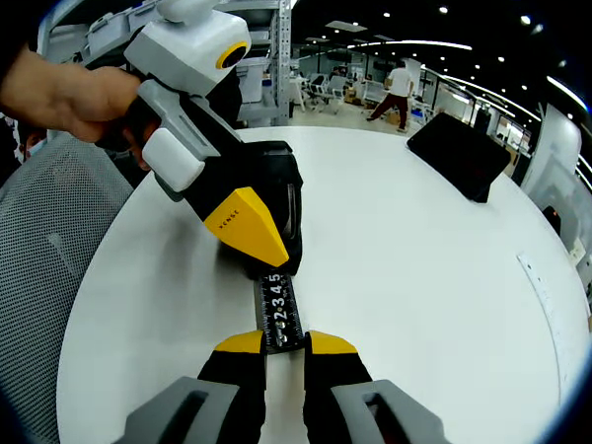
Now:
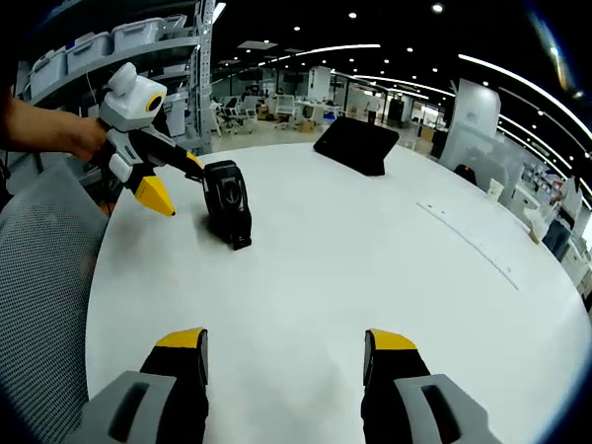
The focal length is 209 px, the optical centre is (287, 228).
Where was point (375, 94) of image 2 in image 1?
[463, 99]
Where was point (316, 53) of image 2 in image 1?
[406, 45]
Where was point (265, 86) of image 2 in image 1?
[354, 69]
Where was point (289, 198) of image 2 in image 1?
[370, 214]
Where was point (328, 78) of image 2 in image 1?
[418, 73]
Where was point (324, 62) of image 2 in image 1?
[414, 55]
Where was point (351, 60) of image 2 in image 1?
[442, 59]
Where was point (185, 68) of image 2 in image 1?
[268, 37]
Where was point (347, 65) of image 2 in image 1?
[438, 63]
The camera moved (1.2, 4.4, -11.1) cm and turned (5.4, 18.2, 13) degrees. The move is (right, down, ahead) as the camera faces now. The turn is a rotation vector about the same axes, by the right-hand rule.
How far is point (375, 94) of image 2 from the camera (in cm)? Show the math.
In image 1: (463, 99)
Lens distortion: too large to triangulate
Estimated depth ~ 460.5 cm
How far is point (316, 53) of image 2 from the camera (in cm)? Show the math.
In image 1: (406, 45)
Lens distortion: too large to triangulate
Estimated depth ~ 414.0 cm
